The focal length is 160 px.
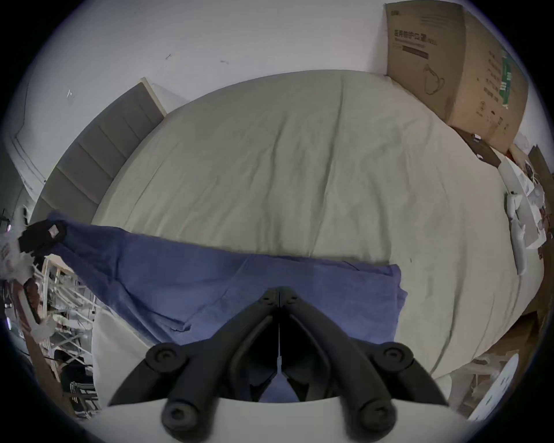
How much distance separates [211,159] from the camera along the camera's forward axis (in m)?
0.33

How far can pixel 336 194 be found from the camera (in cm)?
22.2

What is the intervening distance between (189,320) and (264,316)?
6.67 inches

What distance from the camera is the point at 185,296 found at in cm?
18.7

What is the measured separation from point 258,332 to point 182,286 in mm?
186

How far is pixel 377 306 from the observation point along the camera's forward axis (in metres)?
0.13

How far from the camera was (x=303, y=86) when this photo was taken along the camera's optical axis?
477 millimetres

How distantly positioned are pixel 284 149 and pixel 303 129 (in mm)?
79

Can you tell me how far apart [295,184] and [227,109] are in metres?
0.47

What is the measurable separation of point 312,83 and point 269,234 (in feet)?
2.11

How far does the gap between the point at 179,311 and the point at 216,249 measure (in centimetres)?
10.6

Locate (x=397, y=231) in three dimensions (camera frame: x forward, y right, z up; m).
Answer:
(0.178, 0.158, -0.013)

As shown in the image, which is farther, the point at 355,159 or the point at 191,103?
the point at 191,103

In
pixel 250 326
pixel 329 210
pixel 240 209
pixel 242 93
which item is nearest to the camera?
pixel 250 326

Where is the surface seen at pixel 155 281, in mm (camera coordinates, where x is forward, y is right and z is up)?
(211, -200, -99)

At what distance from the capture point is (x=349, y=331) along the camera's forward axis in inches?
4.93

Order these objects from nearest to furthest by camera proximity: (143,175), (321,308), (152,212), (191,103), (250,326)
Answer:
(250,326) < (321,308) < (152,212) < (143,175) < (191,103)

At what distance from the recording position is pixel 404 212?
186 millimetres

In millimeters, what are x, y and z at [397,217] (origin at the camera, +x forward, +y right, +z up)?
(186, 165, 6)

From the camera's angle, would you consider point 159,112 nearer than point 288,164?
No

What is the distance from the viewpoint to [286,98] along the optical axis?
0.43 m

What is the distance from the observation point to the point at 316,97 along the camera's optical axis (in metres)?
0.40

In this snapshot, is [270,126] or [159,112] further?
[159,112]
